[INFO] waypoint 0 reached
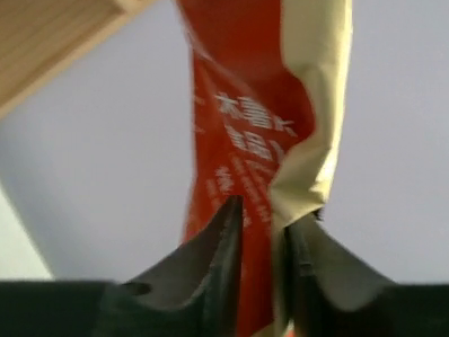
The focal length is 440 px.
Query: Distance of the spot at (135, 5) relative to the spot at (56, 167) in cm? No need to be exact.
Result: I'd say 56 centimetres.
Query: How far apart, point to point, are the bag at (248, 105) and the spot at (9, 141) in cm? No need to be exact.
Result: Roughly 94 centimetres in a straight line.
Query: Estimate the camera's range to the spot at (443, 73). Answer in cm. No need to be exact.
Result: I'd estimate 78 centimetres.
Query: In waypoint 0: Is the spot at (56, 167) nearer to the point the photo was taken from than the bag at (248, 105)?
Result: Nope
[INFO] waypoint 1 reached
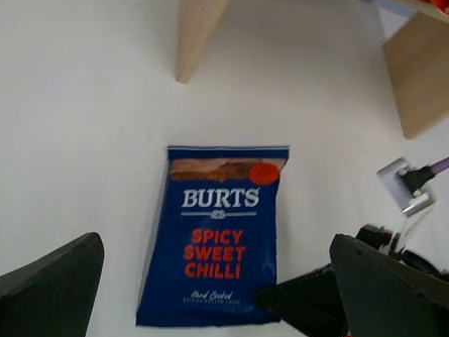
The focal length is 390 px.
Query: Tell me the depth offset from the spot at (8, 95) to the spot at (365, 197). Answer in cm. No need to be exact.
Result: About 14 centimetres further away.
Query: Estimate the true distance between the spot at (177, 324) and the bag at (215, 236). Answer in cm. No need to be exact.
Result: Best guess: 9 centimetres.
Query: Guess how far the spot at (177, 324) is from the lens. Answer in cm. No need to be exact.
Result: Somewhere near 36 centimetres.
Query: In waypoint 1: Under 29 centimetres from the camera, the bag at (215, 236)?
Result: Nope
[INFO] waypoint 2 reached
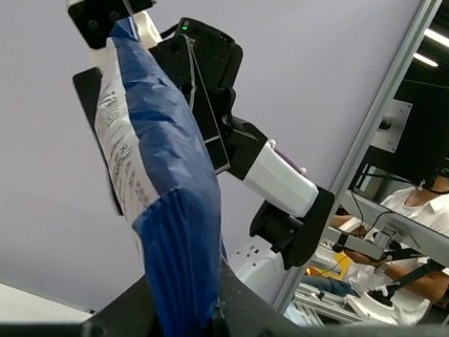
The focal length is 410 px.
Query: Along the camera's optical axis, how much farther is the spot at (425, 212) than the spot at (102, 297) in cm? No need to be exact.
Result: It's 65 centimetres deeper.
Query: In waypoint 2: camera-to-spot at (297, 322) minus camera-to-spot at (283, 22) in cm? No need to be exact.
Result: About 34 centimetres further away.
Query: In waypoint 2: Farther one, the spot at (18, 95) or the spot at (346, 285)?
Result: My answer is the spot at (346, 285).
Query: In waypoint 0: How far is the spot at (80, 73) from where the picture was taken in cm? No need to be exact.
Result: About 94 centimetres from the camera.
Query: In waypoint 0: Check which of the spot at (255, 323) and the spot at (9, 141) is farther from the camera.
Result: The spot at (9, 141) lies farther out.
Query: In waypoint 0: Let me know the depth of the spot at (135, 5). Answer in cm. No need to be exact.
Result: Somewhere near 45 centimetres.
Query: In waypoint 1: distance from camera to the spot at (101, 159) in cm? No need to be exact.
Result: The spot at (101, 159) sits about 42 centimetres away.
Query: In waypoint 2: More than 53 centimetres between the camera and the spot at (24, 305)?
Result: Yep
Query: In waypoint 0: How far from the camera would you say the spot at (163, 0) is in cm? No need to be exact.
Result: 92 centimetres or so.
